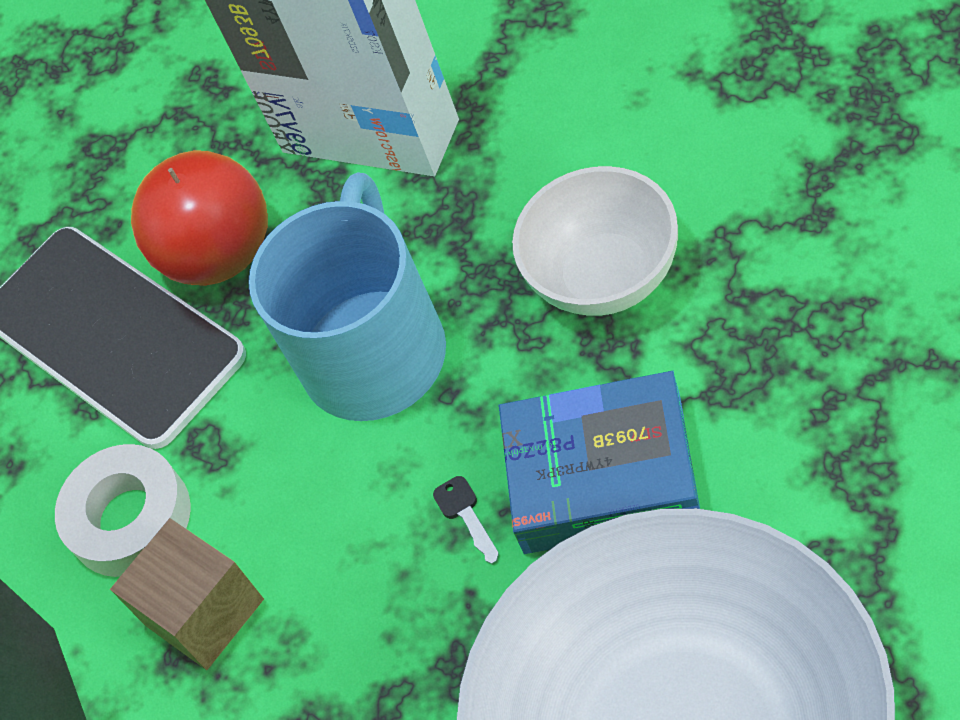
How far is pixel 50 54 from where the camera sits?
1.100 metres

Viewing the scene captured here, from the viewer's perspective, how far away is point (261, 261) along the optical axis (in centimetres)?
88.2

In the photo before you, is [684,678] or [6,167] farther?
[6,167]

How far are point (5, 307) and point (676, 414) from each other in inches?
15.16

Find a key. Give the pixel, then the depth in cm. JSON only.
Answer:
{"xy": [462, 508], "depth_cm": 87.4}

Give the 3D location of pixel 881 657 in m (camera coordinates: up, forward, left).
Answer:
(-0.123, 0.751, -0.166)

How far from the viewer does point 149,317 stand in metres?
0.970

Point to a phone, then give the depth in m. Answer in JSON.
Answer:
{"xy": [116, 337], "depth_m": 0.968}

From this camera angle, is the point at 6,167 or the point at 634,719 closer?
the point at 634,719

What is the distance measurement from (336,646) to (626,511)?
15.2 centimetres

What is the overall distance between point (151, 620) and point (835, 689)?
1.020ft

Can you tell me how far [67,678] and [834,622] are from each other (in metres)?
0.332

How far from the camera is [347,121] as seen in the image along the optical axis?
967 millimetres

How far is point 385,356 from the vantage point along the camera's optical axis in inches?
34.41

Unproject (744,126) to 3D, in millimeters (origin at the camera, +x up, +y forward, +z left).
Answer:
(123, 958, -140)

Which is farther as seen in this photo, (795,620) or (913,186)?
(913,186)

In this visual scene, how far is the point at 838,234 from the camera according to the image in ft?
2.988

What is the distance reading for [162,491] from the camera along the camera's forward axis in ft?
2.947

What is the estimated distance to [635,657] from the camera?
81.5 cm
